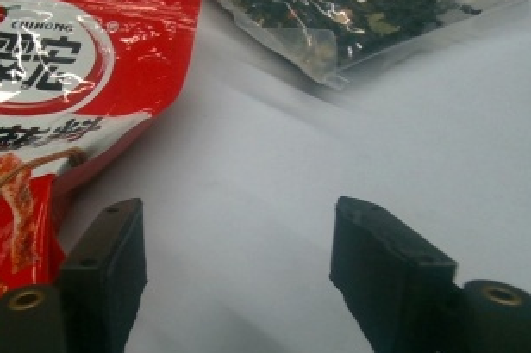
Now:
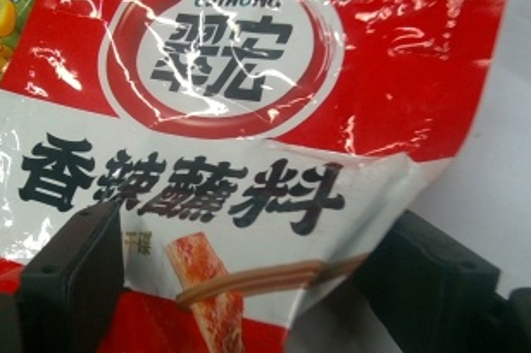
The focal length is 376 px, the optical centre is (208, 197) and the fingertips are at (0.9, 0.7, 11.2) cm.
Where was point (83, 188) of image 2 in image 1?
out of view
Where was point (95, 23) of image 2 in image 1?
out of view
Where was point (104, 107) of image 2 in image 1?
out of view
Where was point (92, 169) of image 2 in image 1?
out of view
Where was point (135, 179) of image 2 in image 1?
out of view
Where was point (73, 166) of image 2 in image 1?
out of view
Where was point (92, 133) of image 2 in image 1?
out of view
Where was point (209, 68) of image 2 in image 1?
[24, 69]
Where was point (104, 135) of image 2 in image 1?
out of view
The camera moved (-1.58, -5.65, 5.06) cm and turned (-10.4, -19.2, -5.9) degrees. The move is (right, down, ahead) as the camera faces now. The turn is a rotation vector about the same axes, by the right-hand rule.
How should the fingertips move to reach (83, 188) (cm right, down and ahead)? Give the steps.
Same point in image 1: out of view, so can't triangulate
Depth by eye ≈ 10.8 cm
Right of the camera = (x - centre x) * depth / focal length = (83 - 208) * 10.8 / 376 = -3.6 cm
Down from the camera = (y - centre y) * depth / focal length = (188 - 197) * 10.8 / 376 = -0.3 cm
Offset = (right, down, depth) - fingertips = (-3.6, -0.3, 10.8) - (0.9, 0.7, 11.2) = (-4.5, -1.0, -0.4) cm
If I closed now, would that point be between the fingertips? maybe
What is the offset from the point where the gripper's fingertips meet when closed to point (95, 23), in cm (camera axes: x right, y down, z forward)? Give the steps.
Same point in image 1: out of view, so can't triangulate
Depth by eye ≈ 13.8 cm
Right of the camera = (x - centre x) * depth / focal length = (95 - 208) * 13.8 / 376 = -4.1 cm
Down from the camera = (y - centre y) * depth / focal length = (23 - 197) * 13.8 / 376 = -6.4 cm
Offset = (right, down, depth) - fingertips = (-4.1, -6.4, 13.8) - (0.9, 0.7, 11.2) = (-5.0, -7.1, 2.6) cm
If I closed now, would that point be between the fingertips? no
